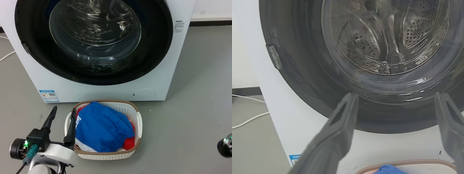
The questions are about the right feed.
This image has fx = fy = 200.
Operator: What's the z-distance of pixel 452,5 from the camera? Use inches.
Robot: 14.7 in.
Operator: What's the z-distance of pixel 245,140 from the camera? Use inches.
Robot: 36.1 in.
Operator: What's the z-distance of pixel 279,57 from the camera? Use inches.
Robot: 15.8 in.
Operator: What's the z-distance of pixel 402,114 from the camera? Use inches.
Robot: 17.8 in.
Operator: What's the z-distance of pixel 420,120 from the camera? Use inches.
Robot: 17.7 in.
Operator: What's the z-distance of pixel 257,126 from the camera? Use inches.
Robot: 38.5 in.
